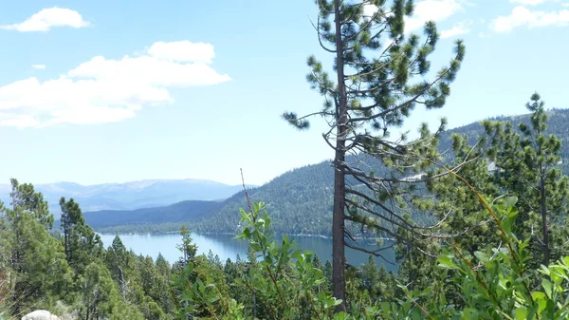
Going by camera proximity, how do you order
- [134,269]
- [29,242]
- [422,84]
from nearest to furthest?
[422,84], [29,242], [134,269]

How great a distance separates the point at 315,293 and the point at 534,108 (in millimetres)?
15797

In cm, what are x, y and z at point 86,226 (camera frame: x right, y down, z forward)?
(-1401, 470, 3158)

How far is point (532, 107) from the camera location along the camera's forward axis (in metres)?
15.5

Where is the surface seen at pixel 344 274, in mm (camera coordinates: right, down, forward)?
(1271, 2422, 9406)

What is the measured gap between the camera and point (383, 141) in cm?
946

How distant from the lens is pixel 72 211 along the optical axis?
30.6m

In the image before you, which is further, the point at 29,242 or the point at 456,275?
the point at 29,242

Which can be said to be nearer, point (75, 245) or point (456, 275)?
point (456, 275)

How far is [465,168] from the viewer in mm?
10055

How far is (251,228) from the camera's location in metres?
2.26

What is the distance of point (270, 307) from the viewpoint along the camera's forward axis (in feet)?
8.16

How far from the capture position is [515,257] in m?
1.43

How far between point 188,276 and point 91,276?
805 inches

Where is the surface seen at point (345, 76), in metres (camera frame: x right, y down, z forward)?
(1.36, -1.86, 9.91)

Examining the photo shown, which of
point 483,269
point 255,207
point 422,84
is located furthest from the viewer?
point 422,84

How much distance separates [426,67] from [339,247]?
4.24m

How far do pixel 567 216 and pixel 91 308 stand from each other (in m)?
20.4

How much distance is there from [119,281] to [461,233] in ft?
157

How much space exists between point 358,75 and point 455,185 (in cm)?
429

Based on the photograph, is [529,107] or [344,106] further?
[529,107]

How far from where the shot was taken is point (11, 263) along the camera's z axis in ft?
59.1

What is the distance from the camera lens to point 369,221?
10.1 m
